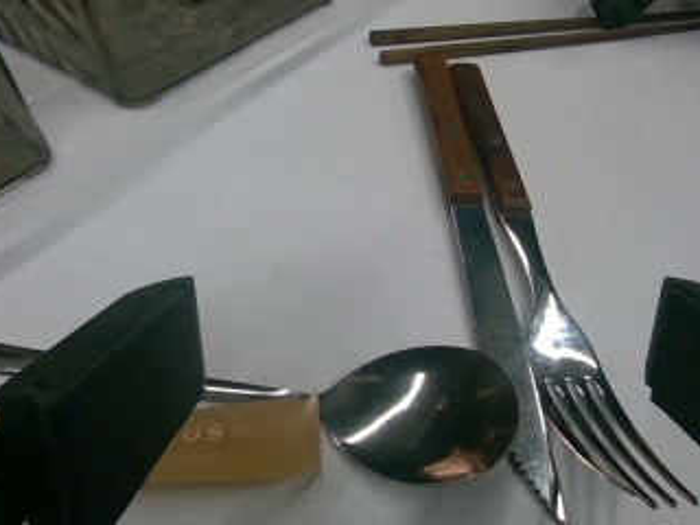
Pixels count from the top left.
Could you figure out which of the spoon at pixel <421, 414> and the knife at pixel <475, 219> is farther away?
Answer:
The knife
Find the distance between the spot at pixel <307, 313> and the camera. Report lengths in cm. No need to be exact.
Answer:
15 cm
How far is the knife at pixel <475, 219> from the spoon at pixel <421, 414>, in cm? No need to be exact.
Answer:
8 cm
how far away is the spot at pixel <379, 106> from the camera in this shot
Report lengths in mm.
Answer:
221 mm
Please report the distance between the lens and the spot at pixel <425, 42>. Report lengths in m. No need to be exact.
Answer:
0.26 m
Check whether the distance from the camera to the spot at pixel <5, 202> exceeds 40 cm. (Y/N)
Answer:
N
